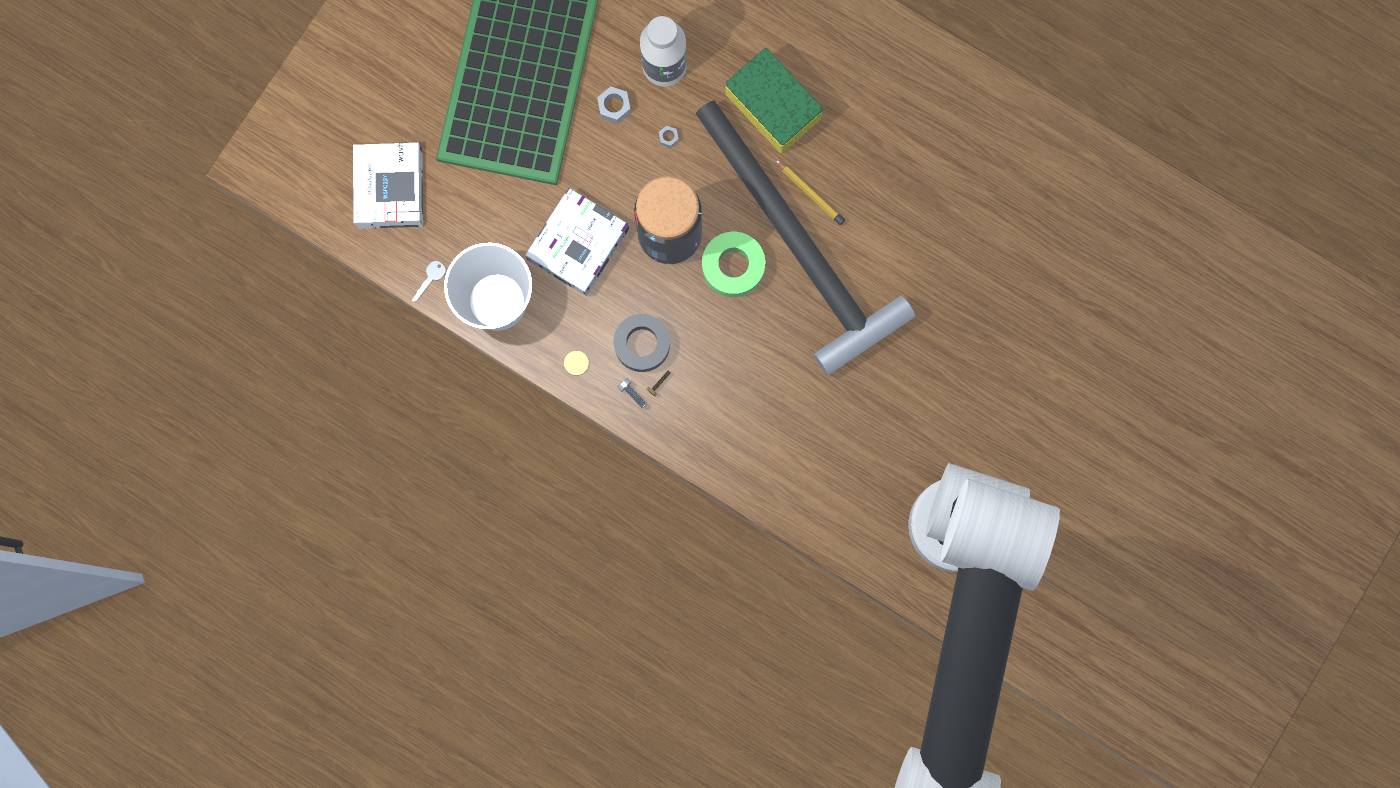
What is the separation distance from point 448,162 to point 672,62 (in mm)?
262

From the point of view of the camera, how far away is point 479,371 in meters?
2.909

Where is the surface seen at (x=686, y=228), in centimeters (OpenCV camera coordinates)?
(-1.3, -16.4, 191.1)

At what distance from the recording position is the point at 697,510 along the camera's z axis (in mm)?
2878

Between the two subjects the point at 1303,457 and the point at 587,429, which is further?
the point at 587,429

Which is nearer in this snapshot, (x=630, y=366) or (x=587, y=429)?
(x=630, y=366)

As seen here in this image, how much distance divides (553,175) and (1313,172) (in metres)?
1.425

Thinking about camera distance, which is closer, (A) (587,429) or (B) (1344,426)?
(B) (1344,426)

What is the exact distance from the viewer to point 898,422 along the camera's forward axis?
6.586ft

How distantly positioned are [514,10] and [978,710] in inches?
36.06

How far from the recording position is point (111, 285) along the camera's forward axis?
115.40 inches

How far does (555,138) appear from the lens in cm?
203.8

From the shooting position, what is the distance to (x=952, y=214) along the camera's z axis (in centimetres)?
203.8

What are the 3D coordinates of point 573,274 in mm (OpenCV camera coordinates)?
(-131, -124, 2003)

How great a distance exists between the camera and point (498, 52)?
6.720 ft

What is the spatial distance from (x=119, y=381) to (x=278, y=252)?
306 mm

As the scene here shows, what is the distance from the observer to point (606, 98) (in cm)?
204.6
